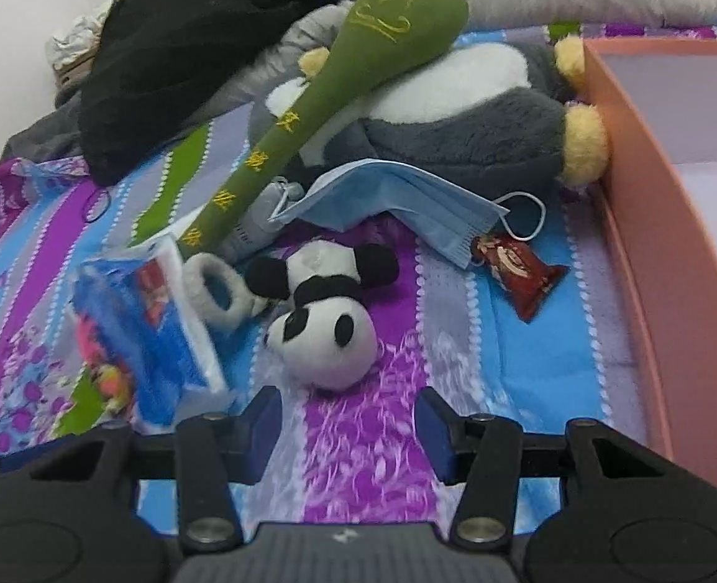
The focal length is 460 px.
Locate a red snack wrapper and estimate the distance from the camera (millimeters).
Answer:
(520,270), 288 millimeters

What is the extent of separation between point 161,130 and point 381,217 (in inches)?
14.73

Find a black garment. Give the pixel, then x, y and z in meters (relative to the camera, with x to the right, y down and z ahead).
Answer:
(228,27), at (-0.161, -0.330, 0.495)

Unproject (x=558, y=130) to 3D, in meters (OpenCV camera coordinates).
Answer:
(0.128, -0.102, 0.262)

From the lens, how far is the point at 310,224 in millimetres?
384

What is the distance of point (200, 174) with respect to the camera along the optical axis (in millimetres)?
497

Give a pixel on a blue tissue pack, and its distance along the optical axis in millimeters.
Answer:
(154, 325), 272 millimeters

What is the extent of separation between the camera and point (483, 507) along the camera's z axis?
0.207 feet

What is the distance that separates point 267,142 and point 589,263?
248 mm

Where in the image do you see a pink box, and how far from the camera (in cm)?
(670, 276), 18.1 cm

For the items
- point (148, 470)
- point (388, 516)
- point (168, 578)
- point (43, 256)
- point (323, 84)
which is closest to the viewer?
point (168, 578)

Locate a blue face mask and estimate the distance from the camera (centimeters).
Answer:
(402, 195), 31.2 centimeters

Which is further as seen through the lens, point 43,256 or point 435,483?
point 43,256

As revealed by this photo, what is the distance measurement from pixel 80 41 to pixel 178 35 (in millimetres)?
1405

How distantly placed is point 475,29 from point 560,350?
42.2 centimetres

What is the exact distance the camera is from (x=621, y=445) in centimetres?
7.6

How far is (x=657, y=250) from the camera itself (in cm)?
19.7

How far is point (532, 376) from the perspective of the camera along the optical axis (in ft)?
0.841

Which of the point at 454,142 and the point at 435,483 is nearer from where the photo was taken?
the point at 435,483

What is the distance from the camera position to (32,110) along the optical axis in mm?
1355

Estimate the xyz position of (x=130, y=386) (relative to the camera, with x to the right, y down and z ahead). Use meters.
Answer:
(-0.171, 0.072, 0.313)

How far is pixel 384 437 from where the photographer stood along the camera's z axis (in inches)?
10.01

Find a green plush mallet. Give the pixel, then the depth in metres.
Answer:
(340, 89), 0.324 metres
